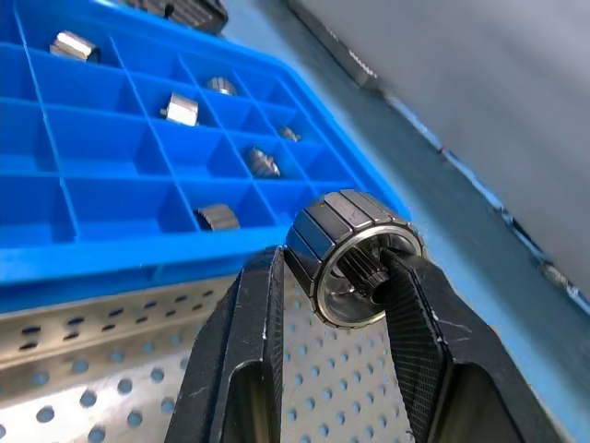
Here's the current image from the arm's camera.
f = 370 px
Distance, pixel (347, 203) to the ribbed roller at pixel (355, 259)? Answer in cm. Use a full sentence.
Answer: Pixel (347, 203) and the ribbed roller at pixel (355, 259) are 1.7 cm apart.
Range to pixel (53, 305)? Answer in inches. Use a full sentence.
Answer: Relative to the camera, pixel (53, 305) sits at a depth of 5.2 in.
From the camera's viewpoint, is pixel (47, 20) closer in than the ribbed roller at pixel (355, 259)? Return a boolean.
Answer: False
